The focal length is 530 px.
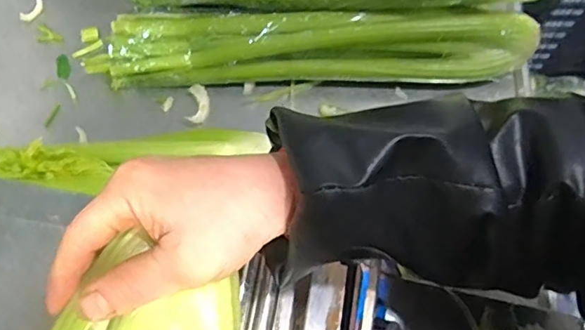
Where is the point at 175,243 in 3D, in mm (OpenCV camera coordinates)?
(-53, 35, 236)

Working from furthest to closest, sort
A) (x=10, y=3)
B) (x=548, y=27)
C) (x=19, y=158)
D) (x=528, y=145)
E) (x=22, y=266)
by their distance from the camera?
(x=548, y=27) > (x=10, y=3) > (x=19, y=158) > (x=22, y=266) > (x=528, y=145)

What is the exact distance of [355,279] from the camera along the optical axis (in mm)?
311

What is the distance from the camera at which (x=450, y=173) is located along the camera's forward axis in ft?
0.830

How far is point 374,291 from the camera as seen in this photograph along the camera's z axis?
309 mm

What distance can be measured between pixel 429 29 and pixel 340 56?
0.296ft

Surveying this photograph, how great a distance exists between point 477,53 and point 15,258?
44.6 centimetres

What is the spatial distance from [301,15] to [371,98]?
112 millimetres

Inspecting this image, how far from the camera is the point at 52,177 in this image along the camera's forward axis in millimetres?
437

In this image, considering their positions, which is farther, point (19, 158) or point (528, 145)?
point (19, 158)

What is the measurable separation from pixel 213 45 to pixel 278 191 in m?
0.320

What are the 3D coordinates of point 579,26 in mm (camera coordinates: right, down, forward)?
(669, -324, 1248)

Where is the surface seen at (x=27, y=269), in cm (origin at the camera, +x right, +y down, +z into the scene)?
(-15.9, 6.3, 31.2)

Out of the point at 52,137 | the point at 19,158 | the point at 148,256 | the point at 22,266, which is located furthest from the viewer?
the point at 52,137

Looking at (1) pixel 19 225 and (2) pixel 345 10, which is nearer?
(1) pixel 19 225

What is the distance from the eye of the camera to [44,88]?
1.818 feet

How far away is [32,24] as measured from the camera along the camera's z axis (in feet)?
1.921

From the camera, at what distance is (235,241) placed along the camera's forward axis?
0.795ft

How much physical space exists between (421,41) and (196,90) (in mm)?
234

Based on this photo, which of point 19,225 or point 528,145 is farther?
point 19,225

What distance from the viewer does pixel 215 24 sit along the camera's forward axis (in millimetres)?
537

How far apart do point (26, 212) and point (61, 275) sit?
93 millimetres

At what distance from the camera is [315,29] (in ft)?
1.737
